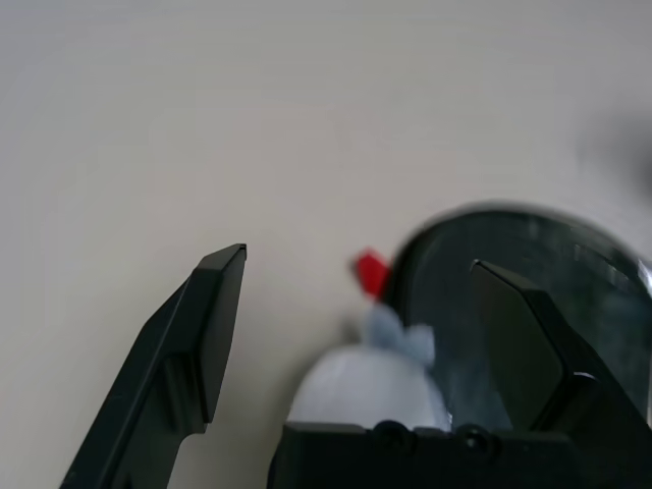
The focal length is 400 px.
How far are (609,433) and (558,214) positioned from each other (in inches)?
9.37

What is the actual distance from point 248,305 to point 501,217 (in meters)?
0.172

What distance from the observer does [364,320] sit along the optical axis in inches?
8.63

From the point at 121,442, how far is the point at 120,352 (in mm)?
144

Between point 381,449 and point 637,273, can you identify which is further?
point 637,273

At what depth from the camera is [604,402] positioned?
0.074 meters

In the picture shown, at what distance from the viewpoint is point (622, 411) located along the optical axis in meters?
0.070

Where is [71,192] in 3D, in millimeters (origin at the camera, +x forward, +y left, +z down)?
(225, 143, -31)

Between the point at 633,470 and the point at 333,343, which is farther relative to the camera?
the point at 333,343

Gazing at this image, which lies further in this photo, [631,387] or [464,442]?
[631,387]

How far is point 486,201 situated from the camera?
27.4 centimetres

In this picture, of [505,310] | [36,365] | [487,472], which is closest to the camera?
[487,472]

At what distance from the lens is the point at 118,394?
0.223 ft

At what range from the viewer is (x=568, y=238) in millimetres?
263

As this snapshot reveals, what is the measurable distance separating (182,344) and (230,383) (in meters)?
0.130

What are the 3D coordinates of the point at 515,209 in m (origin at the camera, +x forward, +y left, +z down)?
(0.271, -0.128, -0.025)

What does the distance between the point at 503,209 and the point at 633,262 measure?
89mm

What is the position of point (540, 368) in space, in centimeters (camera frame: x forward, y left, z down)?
(8.6, -4.6, 2.6)

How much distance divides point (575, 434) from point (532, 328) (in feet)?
0.073

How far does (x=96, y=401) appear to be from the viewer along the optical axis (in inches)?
7.11

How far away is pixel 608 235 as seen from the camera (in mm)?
271

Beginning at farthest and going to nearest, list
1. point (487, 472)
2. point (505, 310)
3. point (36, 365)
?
point (36, 365) → point (505, 310) → point (487, 472)

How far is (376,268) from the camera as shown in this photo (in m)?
0.234
